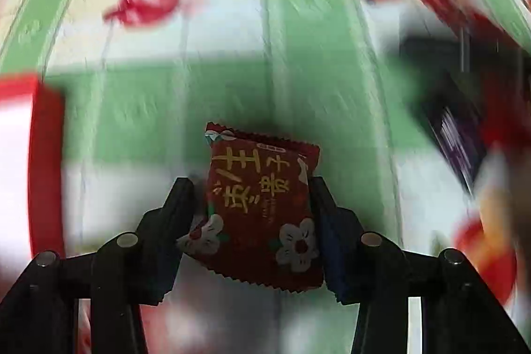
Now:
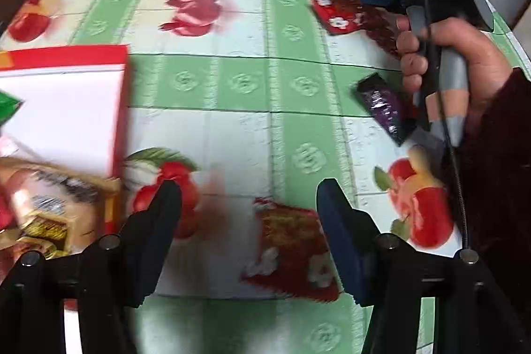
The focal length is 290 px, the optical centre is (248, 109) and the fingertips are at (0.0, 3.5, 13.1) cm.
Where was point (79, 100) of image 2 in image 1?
out of view
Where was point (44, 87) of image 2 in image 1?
out of view
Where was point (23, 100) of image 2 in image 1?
out of view
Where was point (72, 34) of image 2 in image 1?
[1, 48]
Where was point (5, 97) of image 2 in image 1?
out of view
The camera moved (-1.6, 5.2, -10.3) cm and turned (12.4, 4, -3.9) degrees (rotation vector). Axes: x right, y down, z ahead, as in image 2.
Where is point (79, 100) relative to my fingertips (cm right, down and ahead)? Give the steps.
In image 1: out of view, so can't triangulate
Depth by eye ~ 20.6 cm
Right of the camera ~ -13.6 cm
Down from the camera ~ -0.7 cm
From the fingertips = (right, down, depth) - fingertips = (-13.6, -0.7, 20.6) - (0.0, 3.5, 13.1) = (-13.6, -4.2, 7.5) cm
If I closed now, would that point be between the fingertips? no
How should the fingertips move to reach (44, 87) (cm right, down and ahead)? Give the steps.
In image 1: out of view, so can't triangulate
Depth by eye ~ 20.5 cm
Right of the camera ~ -17.6 cm
Down from the camera ~ -2.0 cm
From the fingertips = (right, down, depth) - fingertips = (-17.6, -2.0, 20.5) - (0.0, 3.5, 13.1) = (-17.6, -5.5, 7.4) cm
If I closed now, would that point be between the fingertips? no
